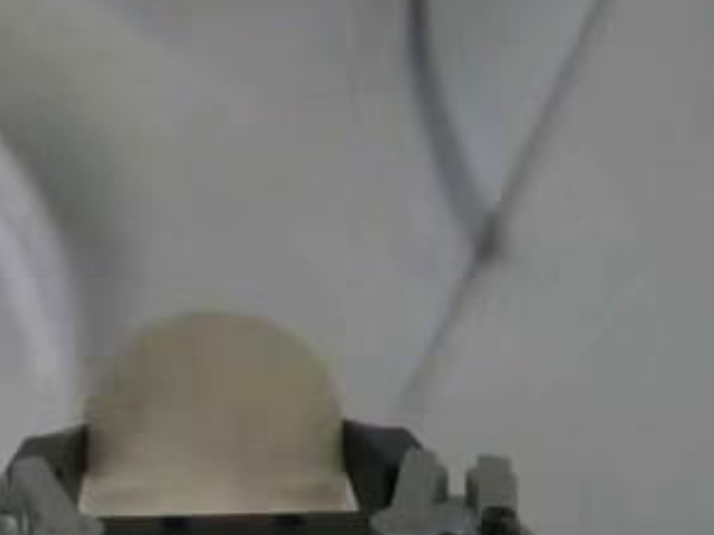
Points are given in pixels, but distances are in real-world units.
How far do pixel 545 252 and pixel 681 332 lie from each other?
13.1 cm

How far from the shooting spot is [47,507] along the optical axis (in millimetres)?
156

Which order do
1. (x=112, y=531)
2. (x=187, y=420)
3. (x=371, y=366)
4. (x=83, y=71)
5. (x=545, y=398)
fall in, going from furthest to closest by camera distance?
(x=545, y=398), (x=371, y=366), (x=83, y=71), (x=187, y=420), (x=112, y=531)

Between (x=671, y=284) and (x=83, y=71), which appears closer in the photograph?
(x=83, y=71)

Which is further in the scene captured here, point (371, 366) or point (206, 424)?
point (371, 366)

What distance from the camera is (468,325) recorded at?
49.8 centimetres

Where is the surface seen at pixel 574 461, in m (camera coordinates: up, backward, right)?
(-0.125, -0.547, 0.136)

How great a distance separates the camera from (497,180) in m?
0.504

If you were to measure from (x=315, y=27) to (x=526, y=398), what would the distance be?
0.852 ft

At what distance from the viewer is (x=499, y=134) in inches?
19.82

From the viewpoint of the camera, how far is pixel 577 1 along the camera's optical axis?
1.745 ft

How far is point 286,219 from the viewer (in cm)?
43.2

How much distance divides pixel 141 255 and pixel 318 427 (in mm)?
195

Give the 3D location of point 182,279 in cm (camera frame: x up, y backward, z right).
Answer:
(-0.6, -40.2, -9.0)

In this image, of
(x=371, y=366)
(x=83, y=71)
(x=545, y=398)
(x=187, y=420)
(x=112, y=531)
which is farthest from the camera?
(x=545, y=398)

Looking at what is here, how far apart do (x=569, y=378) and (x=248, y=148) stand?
0.262 meters

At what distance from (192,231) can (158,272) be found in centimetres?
2.8

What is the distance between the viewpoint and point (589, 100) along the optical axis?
53.9 cm

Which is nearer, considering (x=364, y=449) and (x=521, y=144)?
(x=364, y=449)

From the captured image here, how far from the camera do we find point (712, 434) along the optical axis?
0.612 meters

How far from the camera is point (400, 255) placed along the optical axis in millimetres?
471

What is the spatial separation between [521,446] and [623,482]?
0.092m

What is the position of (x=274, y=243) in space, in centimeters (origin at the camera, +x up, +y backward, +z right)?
(1.3, -42.9, -4.5)
